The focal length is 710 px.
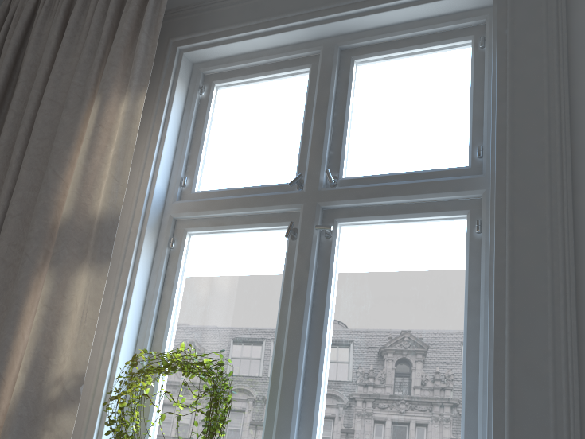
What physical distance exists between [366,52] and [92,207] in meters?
0.97

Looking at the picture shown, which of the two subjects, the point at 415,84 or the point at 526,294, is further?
the point at 415,84

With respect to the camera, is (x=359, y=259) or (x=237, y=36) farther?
(x=237, y=36)

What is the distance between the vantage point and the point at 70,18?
2.37 m

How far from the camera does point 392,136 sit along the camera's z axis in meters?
2.09

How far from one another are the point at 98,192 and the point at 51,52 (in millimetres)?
641

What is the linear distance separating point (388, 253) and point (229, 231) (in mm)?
530

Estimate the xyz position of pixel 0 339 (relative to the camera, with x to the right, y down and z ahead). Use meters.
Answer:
(-0.78, 0.32, 1.86)

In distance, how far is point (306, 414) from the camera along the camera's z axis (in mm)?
1835

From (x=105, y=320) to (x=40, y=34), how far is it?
1.08 m

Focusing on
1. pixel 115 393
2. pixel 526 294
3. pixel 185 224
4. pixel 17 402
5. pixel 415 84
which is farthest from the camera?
pixel 185 224

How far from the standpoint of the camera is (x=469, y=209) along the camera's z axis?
1869 millimetres

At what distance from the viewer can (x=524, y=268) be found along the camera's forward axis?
163cm

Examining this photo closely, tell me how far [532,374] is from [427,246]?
48cm

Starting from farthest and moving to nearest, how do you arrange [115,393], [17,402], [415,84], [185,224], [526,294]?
[185,224] > [415,84] > [115,393] > [17,402] > [526,294]

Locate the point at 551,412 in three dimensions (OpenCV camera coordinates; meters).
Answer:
(0.54, 0.40, 1.48)

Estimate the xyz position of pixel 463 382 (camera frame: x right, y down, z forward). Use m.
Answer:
(0.41, 0.39, 1.70)

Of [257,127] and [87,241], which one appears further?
[257,127]

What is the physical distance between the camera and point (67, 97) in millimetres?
2183

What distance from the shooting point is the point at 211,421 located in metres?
1.78

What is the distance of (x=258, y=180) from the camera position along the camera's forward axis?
224cm

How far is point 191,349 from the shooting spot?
1.93 meters

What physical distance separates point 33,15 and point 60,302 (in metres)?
1.23
